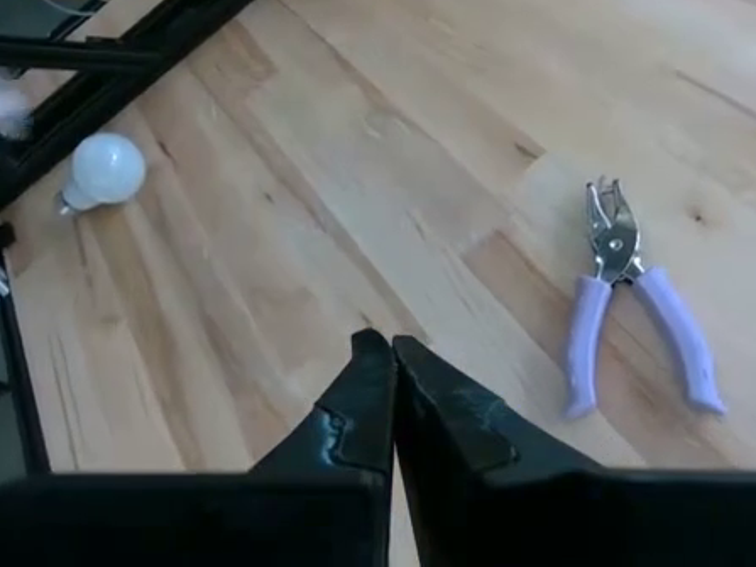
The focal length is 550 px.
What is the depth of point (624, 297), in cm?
28.9
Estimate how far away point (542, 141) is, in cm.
35.1
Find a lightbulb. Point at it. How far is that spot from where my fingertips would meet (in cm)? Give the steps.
Where the fingertips would meet: pixel (393, 359), depth ≈ 10.9 cm
Lightbulb: pixel (102, 173), depth ≈ 45.0 cm
Forward = object depth − fingertip depth = 45.0 − 10.9 = 34.1 cm
Right of the fingertips ≈ -20.7 cm
Down from the fingertips ≈ -9.5 cm
Total distance = √(forward² + right² + down²) = √(34.1² + (-20.7)² + (-9.5)²) = 41.0 cm
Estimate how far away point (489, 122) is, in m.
0.37
